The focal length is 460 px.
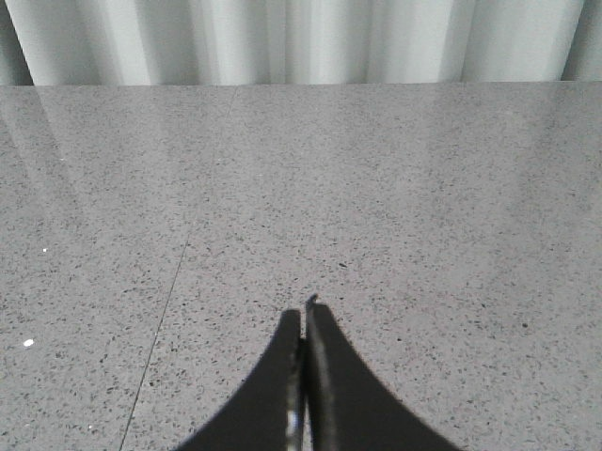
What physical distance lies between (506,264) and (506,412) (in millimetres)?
123

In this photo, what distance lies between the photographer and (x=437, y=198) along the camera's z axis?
0.414 metres

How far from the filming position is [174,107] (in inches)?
22.65

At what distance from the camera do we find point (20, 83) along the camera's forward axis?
2.134ft

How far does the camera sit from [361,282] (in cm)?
33.3

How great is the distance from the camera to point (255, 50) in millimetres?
608

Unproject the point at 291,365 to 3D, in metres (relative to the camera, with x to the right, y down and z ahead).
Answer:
(-0.001, 0.028, 0.085)

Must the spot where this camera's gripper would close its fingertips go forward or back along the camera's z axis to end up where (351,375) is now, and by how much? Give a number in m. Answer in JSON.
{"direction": "back", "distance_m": 0.036}

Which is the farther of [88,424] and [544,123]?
[544,123]

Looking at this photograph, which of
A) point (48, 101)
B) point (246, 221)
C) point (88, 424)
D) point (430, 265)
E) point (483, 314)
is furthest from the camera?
point (48, 101)

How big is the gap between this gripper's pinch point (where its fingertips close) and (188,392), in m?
0.178

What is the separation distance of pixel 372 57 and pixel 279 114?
17.1cm

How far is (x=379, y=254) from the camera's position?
0.357 metres

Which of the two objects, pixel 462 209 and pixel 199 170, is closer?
pixel 462 209

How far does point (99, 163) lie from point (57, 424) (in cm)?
28.2

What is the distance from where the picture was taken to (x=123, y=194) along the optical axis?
0.426 m

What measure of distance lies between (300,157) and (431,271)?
192 mm

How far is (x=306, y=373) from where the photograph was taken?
0.090 meters

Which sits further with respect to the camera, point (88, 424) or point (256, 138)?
point (256, 138)

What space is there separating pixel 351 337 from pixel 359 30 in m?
0.443

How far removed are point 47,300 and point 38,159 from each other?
214 mm

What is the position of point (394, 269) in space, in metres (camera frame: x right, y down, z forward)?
(0.072, 0.041, 0.344)

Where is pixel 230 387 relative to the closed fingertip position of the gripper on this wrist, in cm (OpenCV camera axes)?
(-4.2, 6.8, 15.2)

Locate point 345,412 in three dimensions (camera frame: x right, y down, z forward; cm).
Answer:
(0.7, 3.0, 7.0)

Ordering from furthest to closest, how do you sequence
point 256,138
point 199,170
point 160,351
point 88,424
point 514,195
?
point 256,138 → point 199,170 → point 514,195 → point 160,351 → point 88,424

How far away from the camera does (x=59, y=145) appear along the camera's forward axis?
1.646 ft

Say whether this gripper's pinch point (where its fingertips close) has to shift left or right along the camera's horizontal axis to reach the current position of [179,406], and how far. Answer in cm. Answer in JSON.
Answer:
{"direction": "left", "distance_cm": 6.9}
